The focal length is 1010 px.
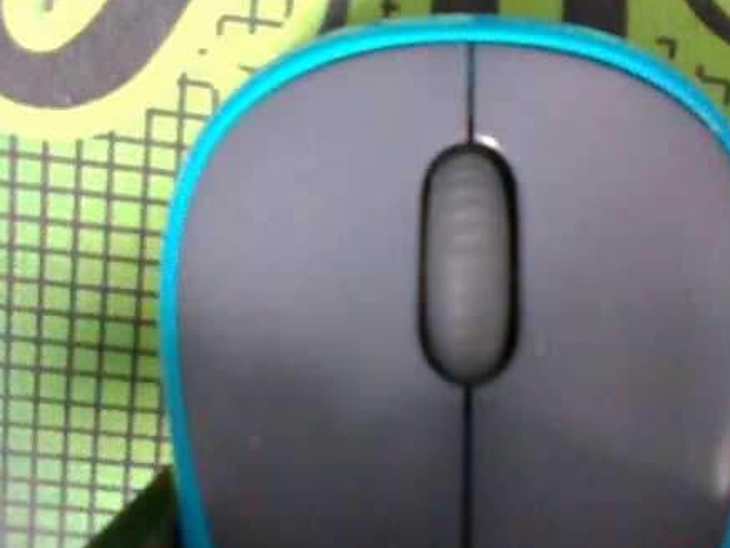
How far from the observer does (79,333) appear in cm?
11.4

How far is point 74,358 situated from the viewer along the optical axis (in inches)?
4.53

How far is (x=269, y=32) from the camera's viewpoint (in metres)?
0.106

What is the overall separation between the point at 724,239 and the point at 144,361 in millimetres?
63

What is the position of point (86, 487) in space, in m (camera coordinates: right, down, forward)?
(-0.032, 0.025, 0.119)

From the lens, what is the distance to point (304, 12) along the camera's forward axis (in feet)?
0.344

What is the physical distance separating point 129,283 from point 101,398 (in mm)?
14

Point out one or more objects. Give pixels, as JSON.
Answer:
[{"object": "mouse", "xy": [468, 378]}]

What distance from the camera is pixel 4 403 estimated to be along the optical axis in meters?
0.116

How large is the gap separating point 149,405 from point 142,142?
0.030 meters

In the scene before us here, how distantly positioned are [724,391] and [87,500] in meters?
0.072

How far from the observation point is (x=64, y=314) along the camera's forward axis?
0.114m

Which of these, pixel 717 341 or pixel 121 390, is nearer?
pixel 717 341

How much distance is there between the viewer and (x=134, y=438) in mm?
118

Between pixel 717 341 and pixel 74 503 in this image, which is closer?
pixel 717 341

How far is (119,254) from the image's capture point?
4.41 inches

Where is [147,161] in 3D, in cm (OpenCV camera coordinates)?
(-2.3, -1.2, 10.9)
